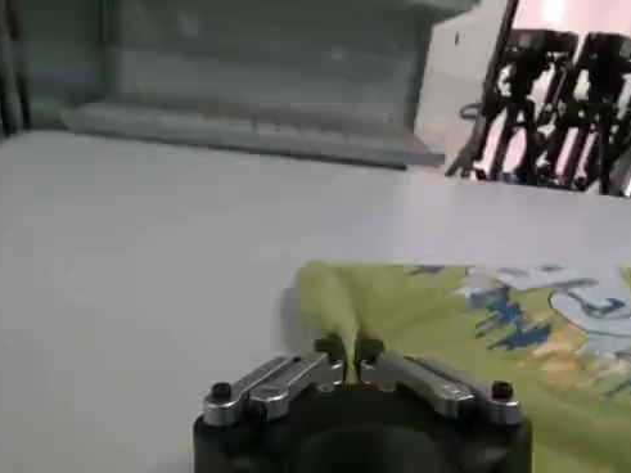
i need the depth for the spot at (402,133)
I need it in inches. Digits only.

50.0

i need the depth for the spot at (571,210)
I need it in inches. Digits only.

22.0

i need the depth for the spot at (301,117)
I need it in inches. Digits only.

48.4

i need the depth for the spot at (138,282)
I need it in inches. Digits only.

10.6

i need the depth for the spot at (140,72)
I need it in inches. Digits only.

49.6

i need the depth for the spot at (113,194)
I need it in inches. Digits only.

15.5

